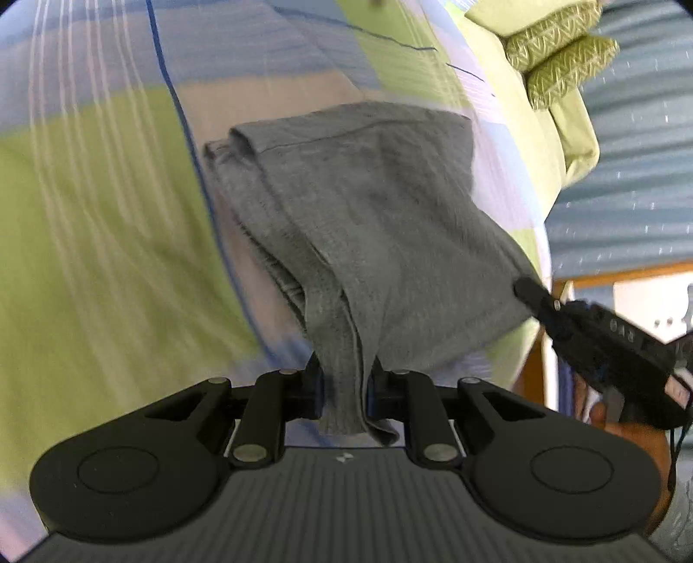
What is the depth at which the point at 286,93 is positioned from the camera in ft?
0.548

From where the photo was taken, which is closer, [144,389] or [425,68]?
[144,389]

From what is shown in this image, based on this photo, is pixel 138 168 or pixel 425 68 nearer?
pixel 138 168

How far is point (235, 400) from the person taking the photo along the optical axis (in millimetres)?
86

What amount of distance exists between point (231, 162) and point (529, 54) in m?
0.871

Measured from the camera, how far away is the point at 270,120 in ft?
0.511

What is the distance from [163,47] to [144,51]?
12 millimetres

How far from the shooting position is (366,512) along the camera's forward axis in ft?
0.146

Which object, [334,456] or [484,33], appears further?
[484,33]

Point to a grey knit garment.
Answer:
(373, 208)

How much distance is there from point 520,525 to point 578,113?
1360mm

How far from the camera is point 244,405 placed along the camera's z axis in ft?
0.282

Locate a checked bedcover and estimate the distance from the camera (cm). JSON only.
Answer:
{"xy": [108, 217], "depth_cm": 10.9}

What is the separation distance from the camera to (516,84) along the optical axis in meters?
0.593

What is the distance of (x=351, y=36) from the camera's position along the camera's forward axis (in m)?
0.206

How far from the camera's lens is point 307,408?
0.094 metres

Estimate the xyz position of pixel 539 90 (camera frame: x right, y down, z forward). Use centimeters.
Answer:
(53.3, -54.8, 66.1)

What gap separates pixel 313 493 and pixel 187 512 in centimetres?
2.3

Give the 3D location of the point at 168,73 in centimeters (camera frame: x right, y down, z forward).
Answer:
(-9.4, -11.2, 12.2)
